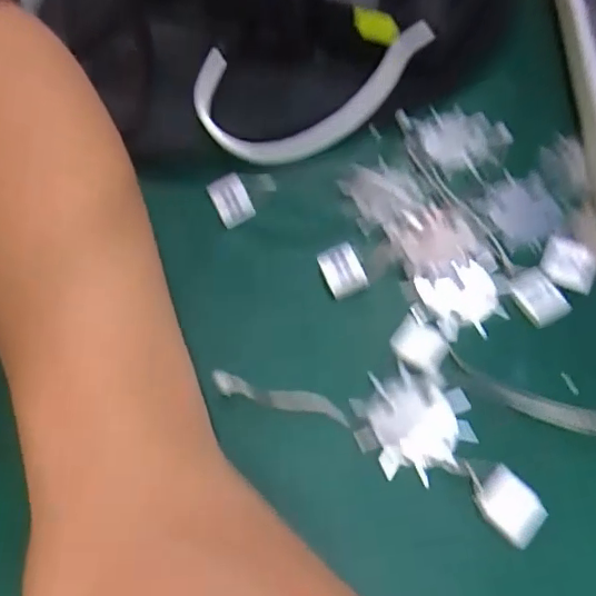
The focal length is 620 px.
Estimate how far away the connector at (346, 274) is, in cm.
25.8
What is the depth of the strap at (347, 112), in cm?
27.6
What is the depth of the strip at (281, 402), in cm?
23.1
